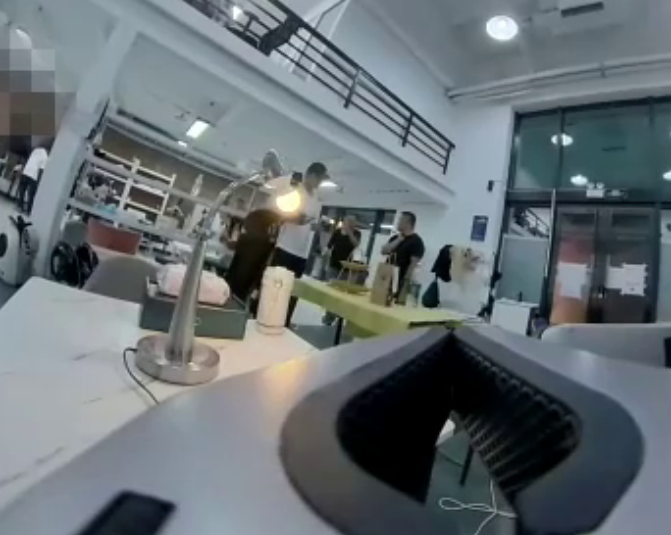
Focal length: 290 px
is pixel <254, 341> nearer to camera compared to pixel <489, 187>
Yes or no?
yes
How far from pixel <489, 187> is pixel <177, 75>, in feet?
approximately 16.0 ft
Range to pixel <491, 149>, in feet?
approximately 14.9 ft
What is the distance between the camera and pixel <575, 91>, in feet?
approximately 10.5 ft
Tell me how far into the scene pixel <177, 75> sits, measured from the camera. Answer in feet.
approximately 10.2 ft
Work out how far pixel <613, 44> is from pixel <650, 318>. Answer in feet.
approximately 14.7 ft
